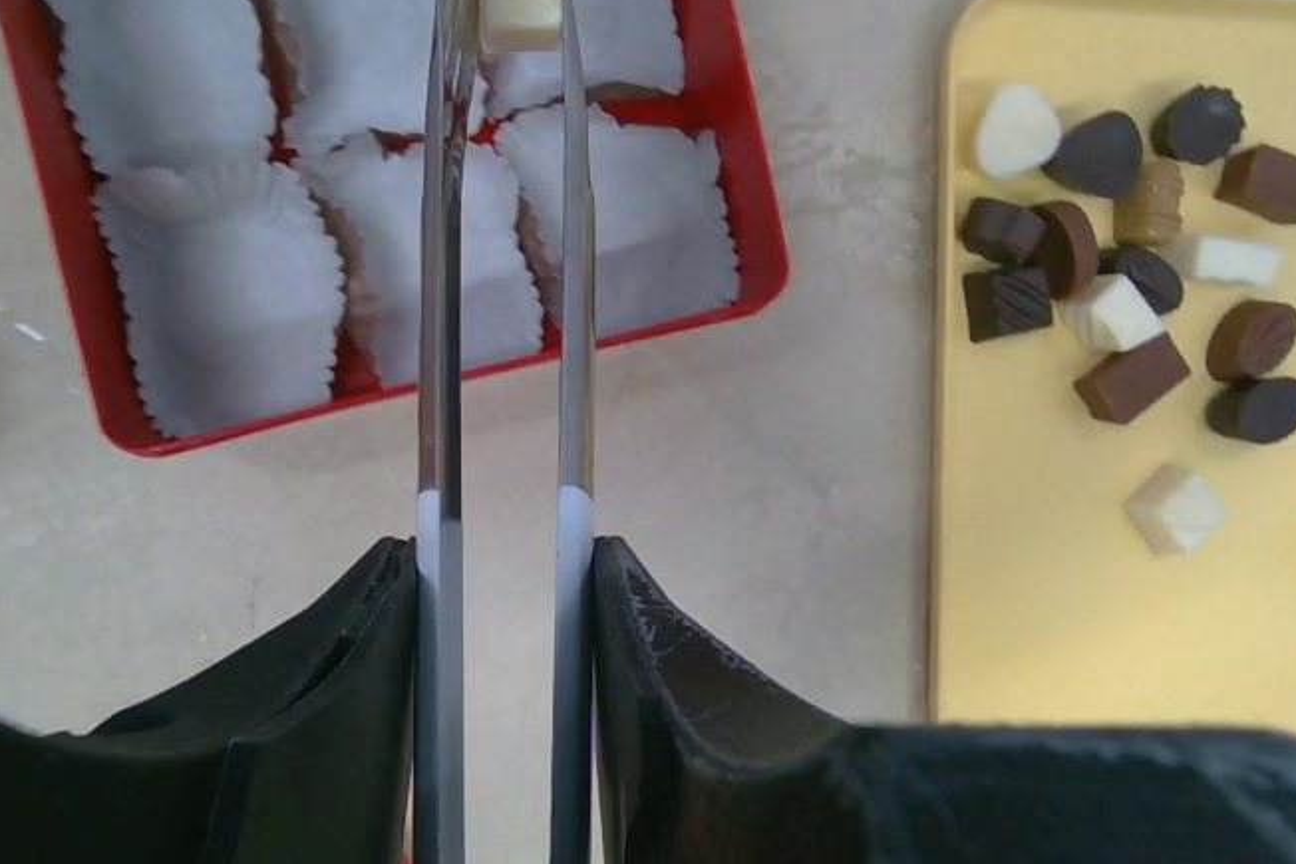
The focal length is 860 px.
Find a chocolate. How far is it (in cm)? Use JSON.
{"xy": [1275, 183], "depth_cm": 32.2}
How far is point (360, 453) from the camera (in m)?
0.296
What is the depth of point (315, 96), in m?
0.271
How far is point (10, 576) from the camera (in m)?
0.281
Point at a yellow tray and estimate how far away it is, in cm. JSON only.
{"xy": [1106, 632], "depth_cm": 33.7}
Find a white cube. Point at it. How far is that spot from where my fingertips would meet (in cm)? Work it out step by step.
Where the fingertips would meet: at (508, 556), depth ≈ 14.8 cm
White cube: at (1175, 507), depth ≈ 32.3 cm
Ahead = object depth - fingertip depth = 32.3 - 14.8 = 17.5 cm
Right of the fingertips ≈ 24.5 cm
Down from the fingertips ≈ 1.2 cm
Straight-line distance = √(ahead² + right² + down²) = √(17.5² + 24.5² + 1.2²) = 30.1 cm
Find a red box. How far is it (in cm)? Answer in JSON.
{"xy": [712, 106], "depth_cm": 27.6}
